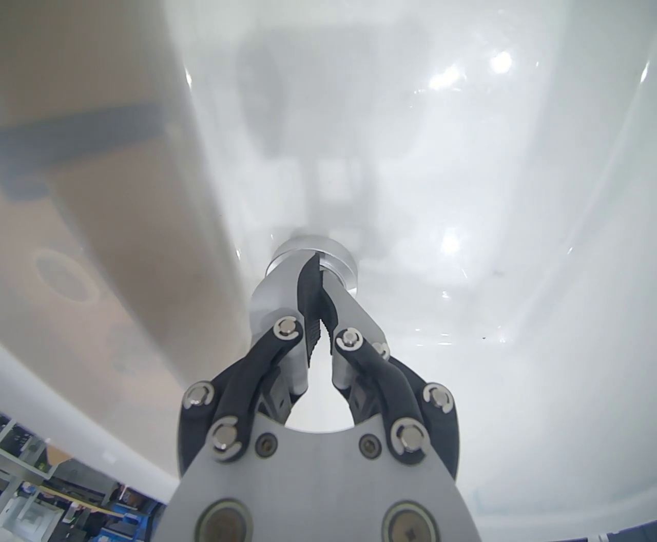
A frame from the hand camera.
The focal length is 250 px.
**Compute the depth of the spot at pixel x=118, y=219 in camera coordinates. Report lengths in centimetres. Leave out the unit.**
7.6

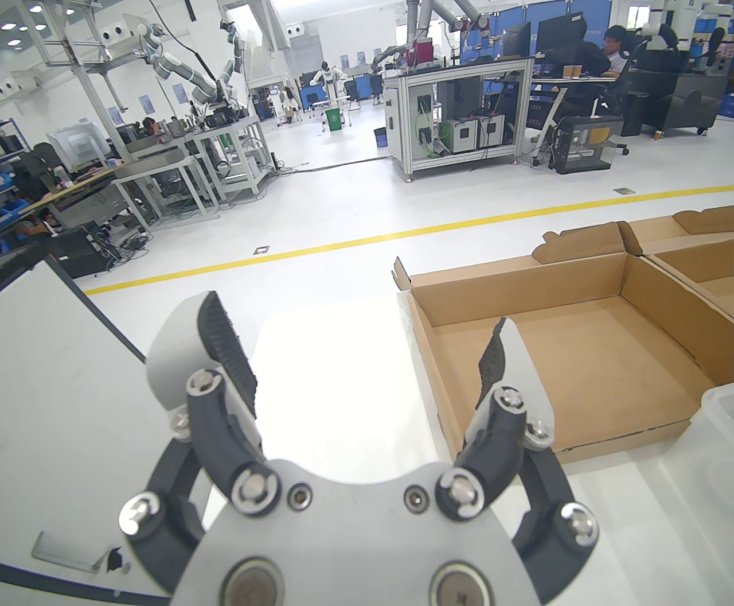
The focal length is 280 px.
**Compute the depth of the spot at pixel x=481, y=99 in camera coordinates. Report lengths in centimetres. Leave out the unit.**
292.6

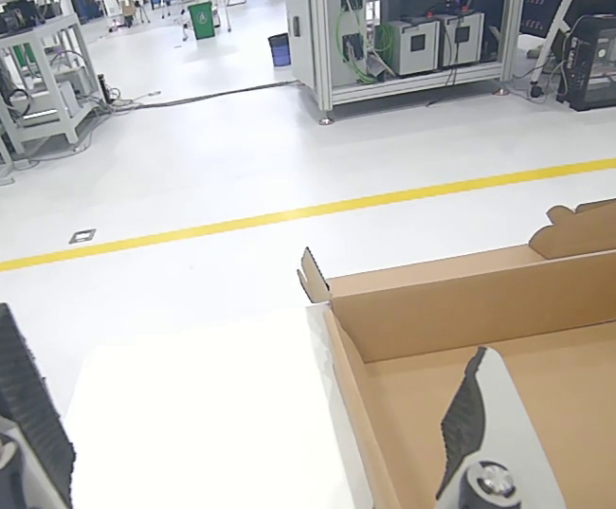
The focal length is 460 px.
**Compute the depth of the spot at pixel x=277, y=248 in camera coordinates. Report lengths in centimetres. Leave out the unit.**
191.8

